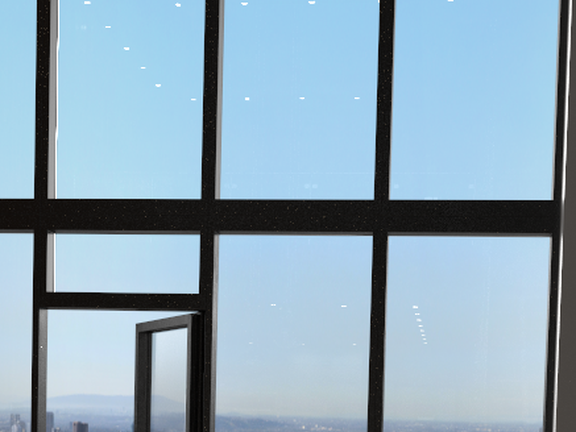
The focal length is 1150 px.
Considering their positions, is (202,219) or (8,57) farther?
(8,57)

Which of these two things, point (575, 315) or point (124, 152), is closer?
point (575, 315)

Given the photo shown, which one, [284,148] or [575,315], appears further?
[284,148]

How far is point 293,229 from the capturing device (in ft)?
19.0

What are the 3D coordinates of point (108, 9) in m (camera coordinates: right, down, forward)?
(-0.90, -1.01, 6.23)

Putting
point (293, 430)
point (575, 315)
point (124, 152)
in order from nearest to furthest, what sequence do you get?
point (575, 315) → point (293, 430) → point (124, 152)

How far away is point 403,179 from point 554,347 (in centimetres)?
111

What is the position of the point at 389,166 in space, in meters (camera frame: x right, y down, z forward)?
(0.49, -0.23, 5.78)

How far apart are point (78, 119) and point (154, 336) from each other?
1.21 meters

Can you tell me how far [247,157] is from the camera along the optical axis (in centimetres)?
599

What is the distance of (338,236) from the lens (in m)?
5.86

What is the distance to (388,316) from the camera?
227 inches

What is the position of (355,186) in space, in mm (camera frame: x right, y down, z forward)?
(334, -138, 5891)

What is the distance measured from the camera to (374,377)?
561cm

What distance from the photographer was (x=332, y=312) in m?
5.80

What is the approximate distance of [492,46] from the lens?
19.4ft

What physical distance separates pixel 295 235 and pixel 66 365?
18.7 metres

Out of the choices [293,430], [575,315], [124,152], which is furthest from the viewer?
[124,152]

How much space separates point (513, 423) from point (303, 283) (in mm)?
1251

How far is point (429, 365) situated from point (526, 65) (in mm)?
1518

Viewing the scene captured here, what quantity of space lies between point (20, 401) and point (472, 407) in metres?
2.32

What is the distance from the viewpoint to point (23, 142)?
617 cm

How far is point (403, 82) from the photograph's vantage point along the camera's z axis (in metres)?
5.95
